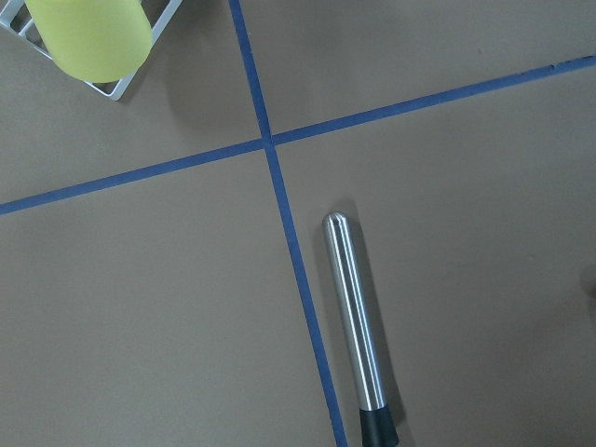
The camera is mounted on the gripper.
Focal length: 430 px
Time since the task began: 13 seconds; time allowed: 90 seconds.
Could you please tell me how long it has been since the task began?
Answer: 13 seconds
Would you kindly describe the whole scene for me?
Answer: The photo looks down on a plain grey-brown surface crossed by two blue lines. A shiny metal rod with a black end lies to the right of where the lines cross. At the top left, part of a yellow-green rounded object can be seen with a white frame around it.
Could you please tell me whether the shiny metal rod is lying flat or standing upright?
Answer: Lying flat
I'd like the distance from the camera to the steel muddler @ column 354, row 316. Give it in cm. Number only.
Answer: 38.0
